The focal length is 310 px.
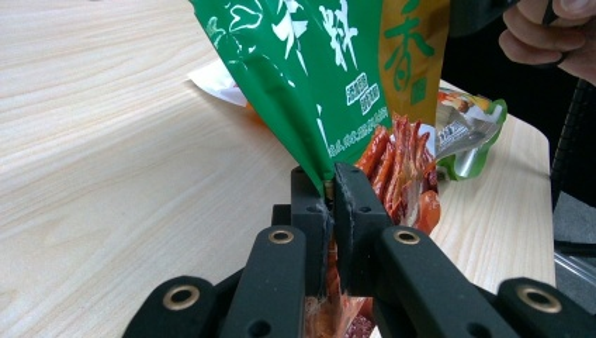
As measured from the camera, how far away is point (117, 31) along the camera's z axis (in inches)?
11.59

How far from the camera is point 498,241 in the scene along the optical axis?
224 mm

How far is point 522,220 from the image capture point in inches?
9.75

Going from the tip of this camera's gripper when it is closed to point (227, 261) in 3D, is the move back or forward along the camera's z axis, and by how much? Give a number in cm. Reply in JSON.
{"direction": "forward", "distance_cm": 5.0}

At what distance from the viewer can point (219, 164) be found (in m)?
0.21

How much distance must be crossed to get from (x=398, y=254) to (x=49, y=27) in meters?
0.35

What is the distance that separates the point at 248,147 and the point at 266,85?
149 mm

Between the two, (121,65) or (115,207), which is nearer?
(115,207)

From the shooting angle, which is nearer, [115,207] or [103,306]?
[103,306]

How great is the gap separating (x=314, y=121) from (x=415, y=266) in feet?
0.16

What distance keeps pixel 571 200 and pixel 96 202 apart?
1823 mm

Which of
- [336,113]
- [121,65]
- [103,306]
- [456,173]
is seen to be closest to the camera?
[336,113]

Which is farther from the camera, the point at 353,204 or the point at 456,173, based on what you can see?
the point at 456,173

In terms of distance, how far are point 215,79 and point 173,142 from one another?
9.1 centimetres

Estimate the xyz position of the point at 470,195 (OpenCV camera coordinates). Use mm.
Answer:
(144, 22, 254)

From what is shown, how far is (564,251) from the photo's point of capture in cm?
107.5

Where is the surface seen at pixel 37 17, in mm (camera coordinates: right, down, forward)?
(-239, -139, 278)

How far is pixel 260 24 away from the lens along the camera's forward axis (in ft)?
0.26

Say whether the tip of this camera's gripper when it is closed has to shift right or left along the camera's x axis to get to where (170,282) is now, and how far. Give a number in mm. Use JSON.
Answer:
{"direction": "left", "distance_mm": 35}

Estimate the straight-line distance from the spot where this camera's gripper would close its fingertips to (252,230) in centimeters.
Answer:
8.2

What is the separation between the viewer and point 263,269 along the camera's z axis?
0.06m

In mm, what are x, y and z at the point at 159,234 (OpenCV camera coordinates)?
(-75, 35, 165)

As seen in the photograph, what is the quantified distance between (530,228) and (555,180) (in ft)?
0.32

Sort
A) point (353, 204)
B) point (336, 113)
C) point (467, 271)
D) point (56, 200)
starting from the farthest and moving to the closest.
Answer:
point (467, 271)
point (56, 200)
point (336, 113)
point (353, 204)

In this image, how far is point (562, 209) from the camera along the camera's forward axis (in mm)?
1320

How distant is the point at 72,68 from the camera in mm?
242

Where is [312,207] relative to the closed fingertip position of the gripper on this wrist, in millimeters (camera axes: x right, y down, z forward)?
(-5, 3, -28)
